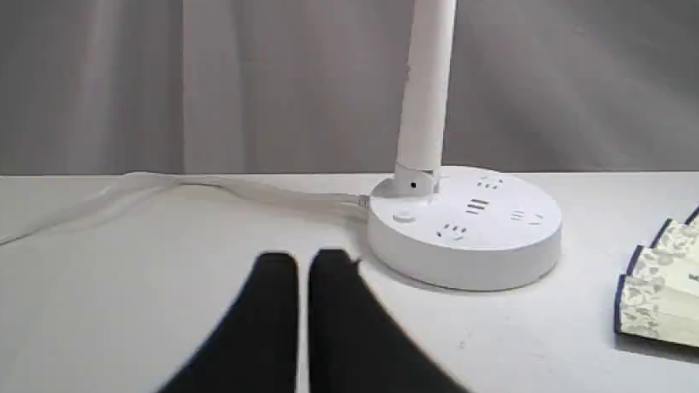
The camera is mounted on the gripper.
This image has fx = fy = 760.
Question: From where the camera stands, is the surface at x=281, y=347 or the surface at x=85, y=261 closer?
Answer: The surface at x=281, y=347

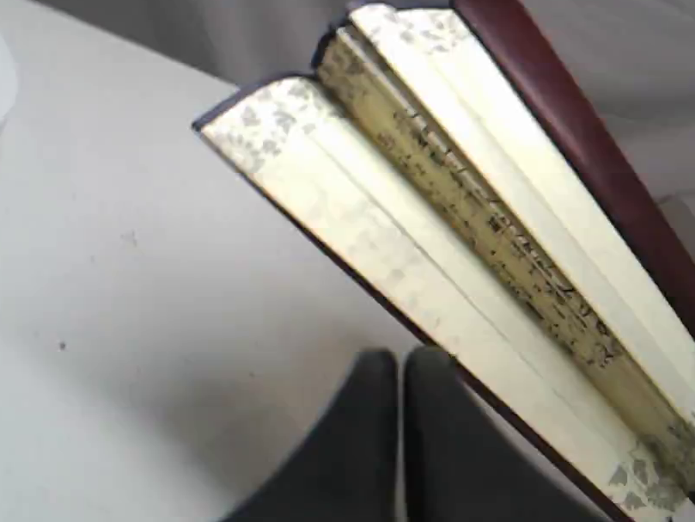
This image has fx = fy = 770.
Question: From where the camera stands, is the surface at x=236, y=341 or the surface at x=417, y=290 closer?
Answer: The surface at x=417, y=290

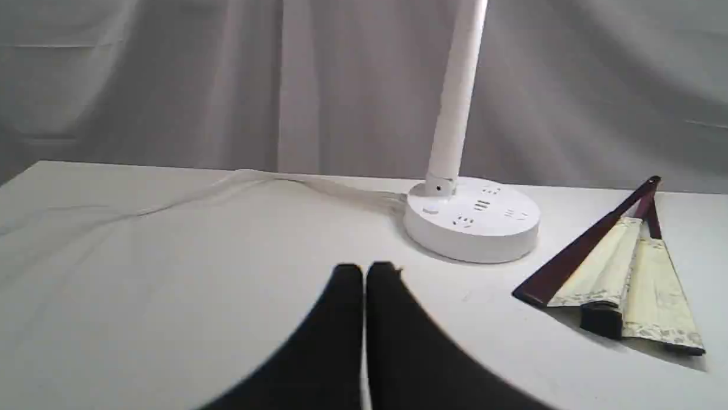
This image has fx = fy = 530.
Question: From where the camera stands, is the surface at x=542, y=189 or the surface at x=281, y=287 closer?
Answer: The surface at x=281, y=287

